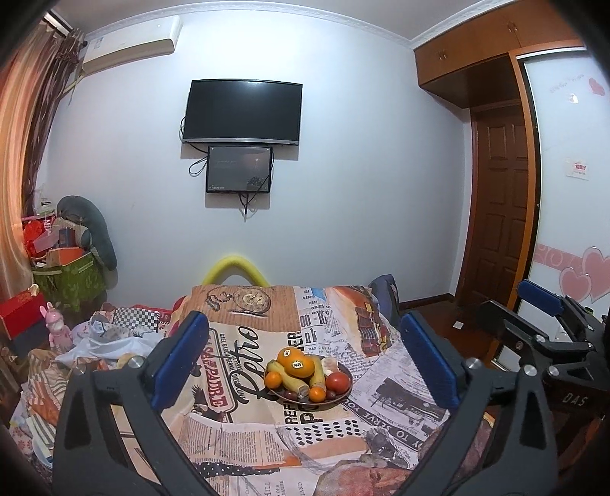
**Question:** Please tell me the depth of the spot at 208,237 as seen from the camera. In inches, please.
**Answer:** Maybe 55.7 inches.

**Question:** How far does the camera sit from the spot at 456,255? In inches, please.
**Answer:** I'd estimate 80.6 inches.

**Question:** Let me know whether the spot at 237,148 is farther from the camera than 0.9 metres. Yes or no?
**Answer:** yes

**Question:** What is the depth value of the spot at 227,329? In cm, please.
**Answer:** The depth is 61.4 centimetres.

